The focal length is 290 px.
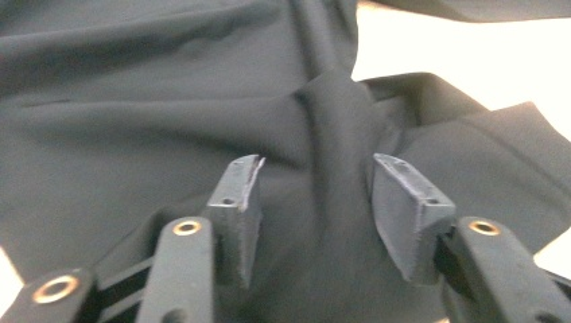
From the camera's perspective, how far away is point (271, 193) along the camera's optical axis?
5.66 inches

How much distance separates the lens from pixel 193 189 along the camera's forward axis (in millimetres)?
156

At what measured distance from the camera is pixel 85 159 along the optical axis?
16.2 centimetres

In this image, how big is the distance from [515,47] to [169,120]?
0.248 m

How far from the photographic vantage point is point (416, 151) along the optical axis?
0.159 meters

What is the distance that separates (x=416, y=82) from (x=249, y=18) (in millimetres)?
127

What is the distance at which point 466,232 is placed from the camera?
2.56 inches

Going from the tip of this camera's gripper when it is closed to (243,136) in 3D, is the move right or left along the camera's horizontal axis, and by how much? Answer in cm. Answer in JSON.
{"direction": "left", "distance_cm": 3.3}

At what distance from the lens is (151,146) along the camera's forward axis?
166mm

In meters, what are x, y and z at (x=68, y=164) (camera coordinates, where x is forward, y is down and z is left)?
(0.161, 0.002, 0.121)

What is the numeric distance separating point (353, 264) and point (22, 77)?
22.0cm

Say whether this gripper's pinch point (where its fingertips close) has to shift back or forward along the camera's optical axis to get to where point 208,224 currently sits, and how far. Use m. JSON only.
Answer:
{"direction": "back", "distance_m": 0.044}

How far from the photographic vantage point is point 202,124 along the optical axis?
6.49 inches

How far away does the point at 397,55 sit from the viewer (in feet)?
0.693

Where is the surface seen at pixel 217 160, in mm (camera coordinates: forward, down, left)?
(164, -1, 38)

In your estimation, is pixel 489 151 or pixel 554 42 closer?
pixel 489 151

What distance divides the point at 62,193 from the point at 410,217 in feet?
0.539

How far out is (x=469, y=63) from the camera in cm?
20.6

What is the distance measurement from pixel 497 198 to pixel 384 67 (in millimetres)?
113

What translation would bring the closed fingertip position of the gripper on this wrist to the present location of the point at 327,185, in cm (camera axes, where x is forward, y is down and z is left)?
(2.5, 0.4, -1.0)

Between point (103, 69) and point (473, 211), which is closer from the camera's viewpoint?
point (473, 211)

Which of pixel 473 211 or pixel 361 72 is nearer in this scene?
pixel 473 211

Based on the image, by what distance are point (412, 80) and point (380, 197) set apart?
11.1 centimetres

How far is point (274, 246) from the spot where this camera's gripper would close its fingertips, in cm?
3.3

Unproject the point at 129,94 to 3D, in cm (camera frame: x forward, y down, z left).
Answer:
(18.4, -4.2, 9.9)
